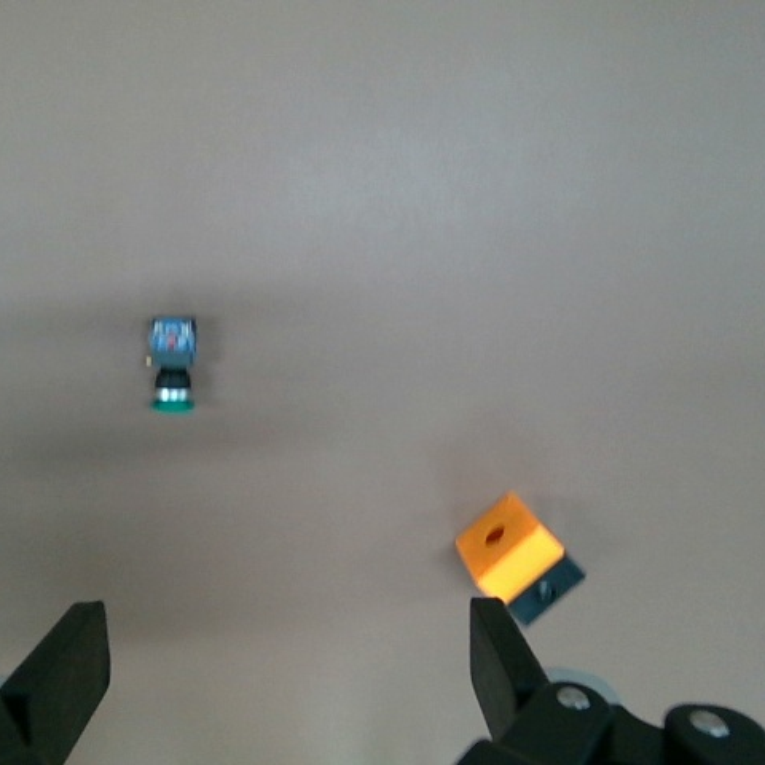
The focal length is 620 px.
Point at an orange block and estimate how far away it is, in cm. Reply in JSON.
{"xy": [506, 549], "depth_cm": 51.7}
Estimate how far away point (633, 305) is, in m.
0.54
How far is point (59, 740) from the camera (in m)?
0.13
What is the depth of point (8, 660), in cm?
58.7
